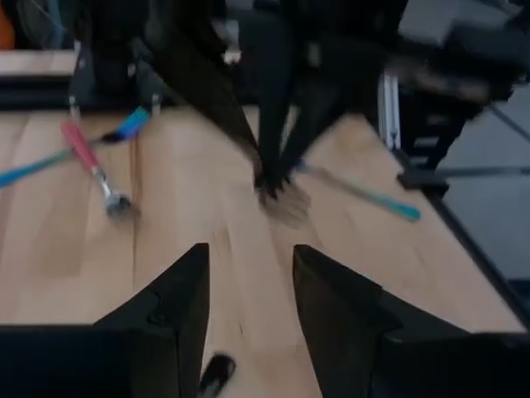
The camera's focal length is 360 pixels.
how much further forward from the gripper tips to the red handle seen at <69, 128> About 355 mm along the axis.
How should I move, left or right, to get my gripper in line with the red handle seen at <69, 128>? Easy: left.
